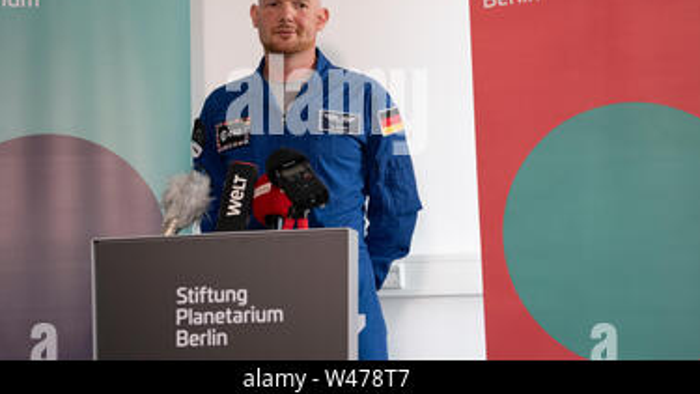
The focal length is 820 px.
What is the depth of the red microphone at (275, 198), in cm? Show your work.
Edges: (265, 174), (265, 227)
Real size parallel to the image plane ≈ 11.2 cm
Apparent size = 227 - 174 = 53 px
Depth = focal length * real size / apparent size = 820 * 11.2 / 53 = 173.3 cm
